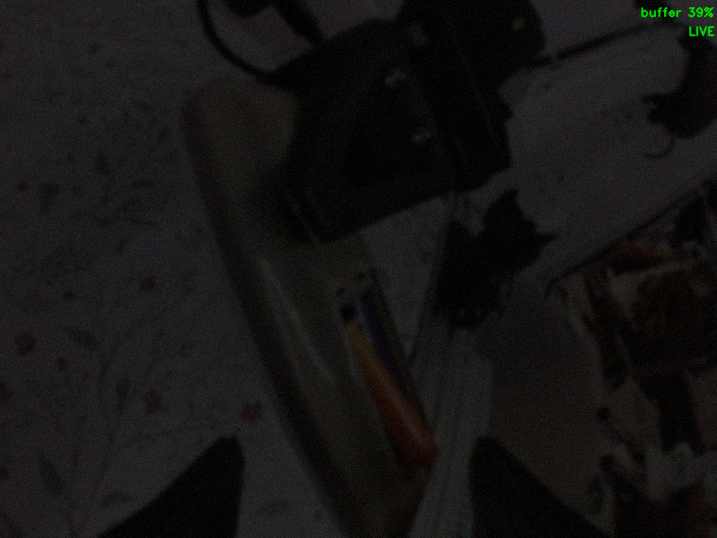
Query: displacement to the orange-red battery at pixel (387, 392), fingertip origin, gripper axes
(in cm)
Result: Right by 0.7 centimetres, up by 2.0 centimetres, forward by 0.7 centimetres.
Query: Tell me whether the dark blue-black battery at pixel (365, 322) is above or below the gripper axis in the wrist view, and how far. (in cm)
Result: Up by 3.2 centimetres.
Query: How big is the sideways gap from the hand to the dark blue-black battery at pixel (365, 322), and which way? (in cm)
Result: Right by 0.2 centimetres.
